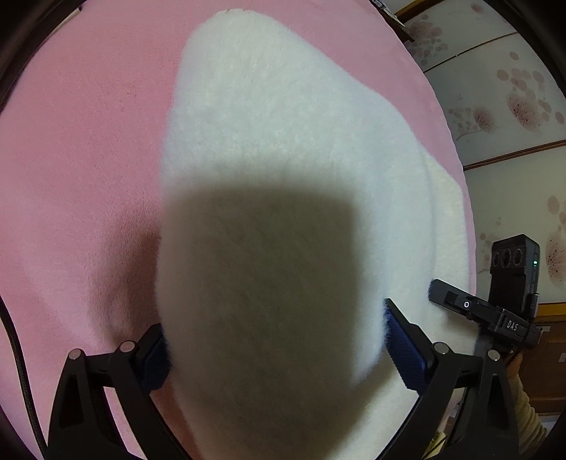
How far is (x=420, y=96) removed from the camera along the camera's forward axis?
19.9cm

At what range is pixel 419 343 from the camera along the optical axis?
68 mm

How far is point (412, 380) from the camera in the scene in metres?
0.06

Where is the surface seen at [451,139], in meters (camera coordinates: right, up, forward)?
(0.264, 0.156, 0.236)

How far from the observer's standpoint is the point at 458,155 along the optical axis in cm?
24.1

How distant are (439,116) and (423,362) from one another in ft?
1.14

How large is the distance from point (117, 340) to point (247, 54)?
15.1 cm

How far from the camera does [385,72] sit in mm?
162

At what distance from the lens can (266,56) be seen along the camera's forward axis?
0.277 feet

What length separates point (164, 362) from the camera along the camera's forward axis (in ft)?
0.23

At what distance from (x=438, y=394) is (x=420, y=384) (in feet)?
0.06

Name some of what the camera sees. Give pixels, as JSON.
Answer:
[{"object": "garment", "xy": [290, 134]}, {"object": "wall panels", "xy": [502, 99]}, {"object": "bedcover", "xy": [88, 141]}]

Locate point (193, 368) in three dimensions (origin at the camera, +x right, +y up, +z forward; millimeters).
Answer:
(-37, -53, 72)

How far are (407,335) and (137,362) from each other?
0.359 feet

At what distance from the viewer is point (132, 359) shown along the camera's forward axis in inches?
2.23
